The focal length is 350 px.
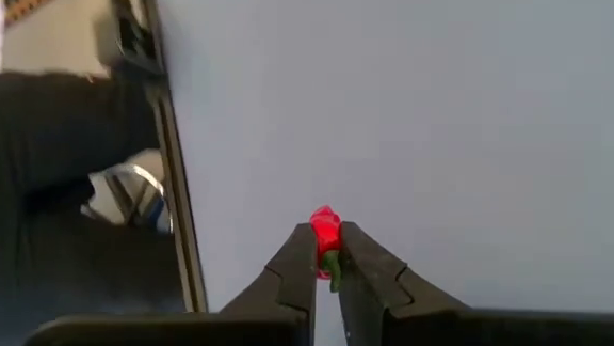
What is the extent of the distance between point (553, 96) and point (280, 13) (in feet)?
0.677

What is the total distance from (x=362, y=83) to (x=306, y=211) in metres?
0.102

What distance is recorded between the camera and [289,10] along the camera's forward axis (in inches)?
11.34

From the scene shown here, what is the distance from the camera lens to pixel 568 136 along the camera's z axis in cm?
20.4

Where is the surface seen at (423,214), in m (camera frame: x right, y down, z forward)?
(0.075, 0.027, 0.227)

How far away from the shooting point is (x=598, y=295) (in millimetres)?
189

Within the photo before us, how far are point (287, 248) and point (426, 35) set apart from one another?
0.214 metres

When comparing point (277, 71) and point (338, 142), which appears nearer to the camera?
point (338, 142)

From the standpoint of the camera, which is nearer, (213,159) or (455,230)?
(455,230)

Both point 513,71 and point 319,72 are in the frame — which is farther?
point 319,72

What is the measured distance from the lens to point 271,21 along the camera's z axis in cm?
29.3

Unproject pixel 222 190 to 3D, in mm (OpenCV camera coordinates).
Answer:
(-71, 15, 287)

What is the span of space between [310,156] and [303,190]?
26 millimetres

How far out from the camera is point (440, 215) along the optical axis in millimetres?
223

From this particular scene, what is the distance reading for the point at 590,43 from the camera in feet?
0.680

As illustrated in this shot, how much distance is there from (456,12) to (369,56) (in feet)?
0.206

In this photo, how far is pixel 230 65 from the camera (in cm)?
30.3

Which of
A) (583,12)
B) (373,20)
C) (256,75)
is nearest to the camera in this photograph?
(583,12)

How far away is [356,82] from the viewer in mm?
257

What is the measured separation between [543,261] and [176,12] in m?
0.363

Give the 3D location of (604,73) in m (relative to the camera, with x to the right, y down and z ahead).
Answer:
(0.169, -0.057, 0.202)

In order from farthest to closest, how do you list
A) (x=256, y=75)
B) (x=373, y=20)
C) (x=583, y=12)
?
1. (x=256, y=75)
2. (x=373, y=20)
3. (x=583, y=12)

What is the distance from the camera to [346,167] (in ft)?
0.822
